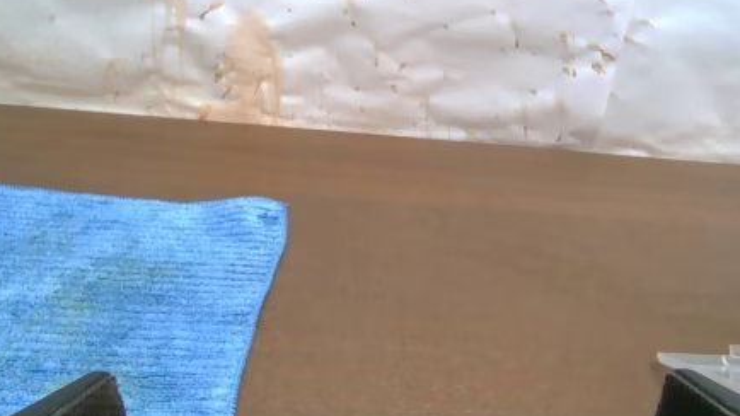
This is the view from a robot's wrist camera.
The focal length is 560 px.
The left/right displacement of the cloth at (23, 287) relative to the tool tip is 242mm to the left.
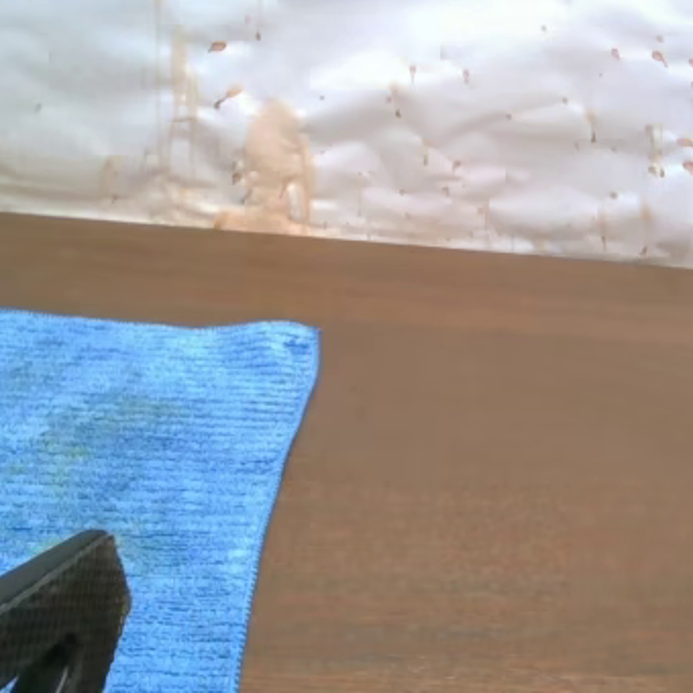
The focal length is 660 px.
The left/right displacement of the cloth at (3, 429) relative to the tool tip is 243mm to the left.
